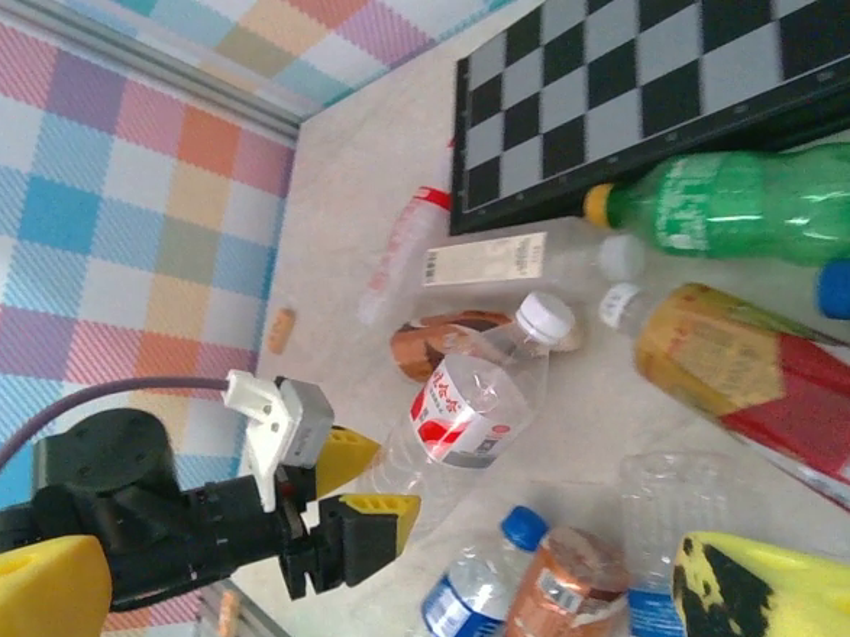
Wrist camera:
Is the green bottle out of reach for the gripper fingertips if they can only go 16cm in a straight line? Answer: Yes.
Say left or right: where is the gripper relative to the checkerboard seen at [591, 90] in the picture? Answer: left
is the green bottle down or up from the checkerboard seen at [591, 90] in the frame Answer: down
